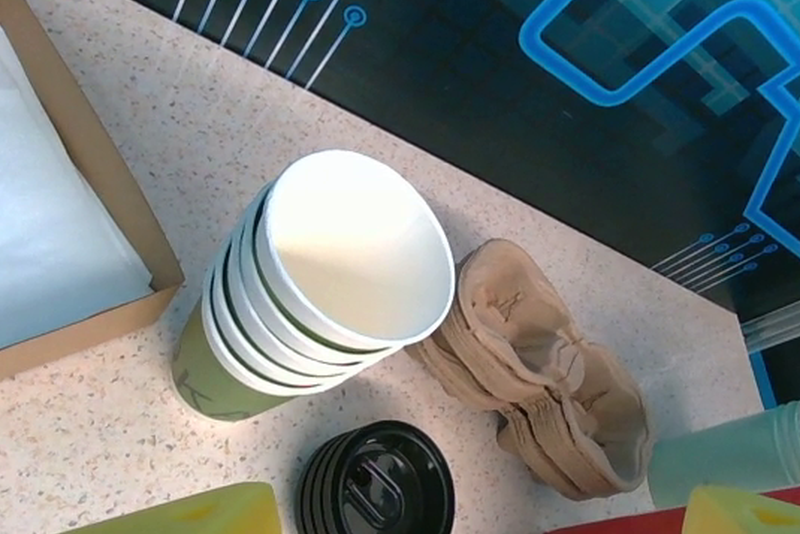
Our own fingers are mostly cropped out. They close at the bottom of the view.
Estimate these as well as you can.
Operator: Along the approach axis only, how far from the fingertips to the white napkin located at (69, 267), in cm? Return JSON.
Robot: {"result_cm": 21.4}
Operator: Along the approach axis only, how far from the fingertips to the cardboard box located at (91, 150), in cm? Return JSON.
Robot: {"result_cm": 25.5}
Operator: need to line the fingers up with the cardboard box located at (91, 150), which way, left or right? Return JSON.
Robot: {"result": "left"}
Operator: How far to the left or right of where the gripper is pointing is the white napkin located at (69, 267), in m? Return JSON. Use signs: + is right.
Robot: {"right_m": -0.223}
